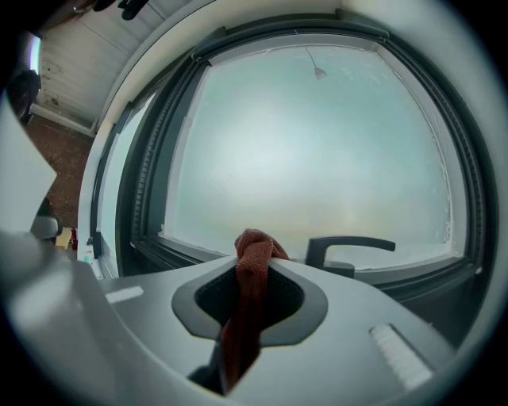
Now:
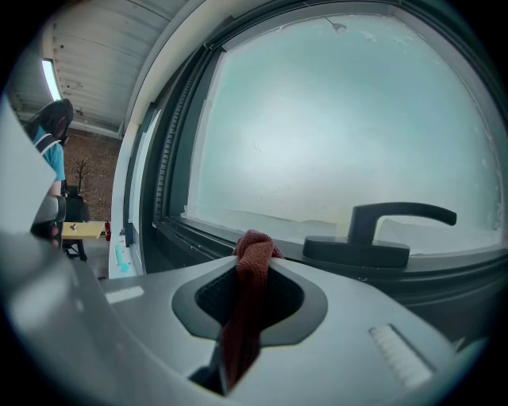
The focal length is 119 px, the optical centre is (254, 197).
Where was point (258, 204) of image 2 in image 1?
[233, 228]
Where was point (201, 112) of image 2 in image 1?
[181, 126]
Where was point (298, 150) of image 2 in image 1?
[269, 184]
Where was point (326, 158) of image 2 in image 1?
[292, 194]
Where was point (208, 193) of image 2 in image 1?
[186, 212]
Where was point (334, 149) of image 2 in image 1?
[300, 186]
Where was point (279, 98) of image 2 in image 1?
[257, 130]
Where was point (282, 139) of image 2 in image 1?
[257, 172]
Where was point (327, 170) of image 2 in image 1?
[292, 204]
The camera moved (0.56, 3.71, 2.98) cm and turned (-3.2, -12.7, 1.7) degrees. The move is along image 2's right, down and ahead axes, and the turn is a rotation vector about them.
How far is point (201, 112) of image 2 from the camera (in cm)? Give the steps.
In image 1: (181, 126)
Lens distortion: too large to triangulate
Depth by eye ~ 33.1 cm
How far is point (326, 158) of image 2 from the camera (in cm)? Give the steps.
In image 1: (292, 194)
Lens distortion: too large to triangulate
Depth by eye ~ 15.1 cm
